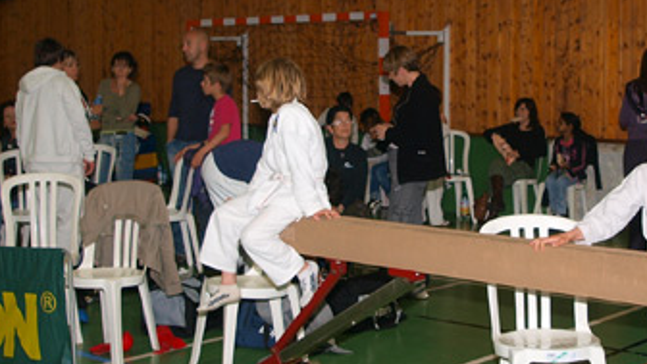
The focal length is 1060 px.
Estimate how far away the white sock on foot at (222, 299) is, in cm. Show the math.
Endpoints: (200, 297), (241, 297)
Actual size ≈ 19.1 cm
Apparent size = 241 − 200 = 41 px
Depth = focal length × actual size / apparent size = 1060 × 19.1 / 41 = 493.8 cm
